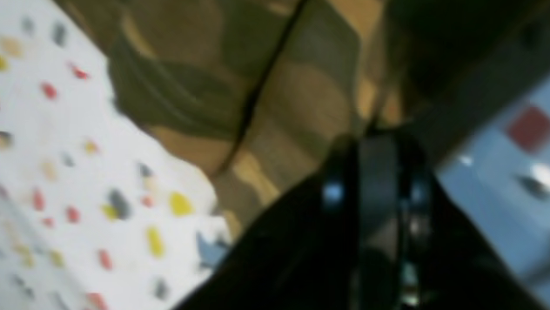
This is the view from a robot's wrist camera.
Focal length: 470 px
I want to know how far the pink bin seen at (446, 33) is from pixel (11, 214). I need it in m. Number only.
No pink bin visible.

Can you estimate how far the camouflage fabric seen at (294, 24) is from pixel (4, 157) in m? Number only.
0.198

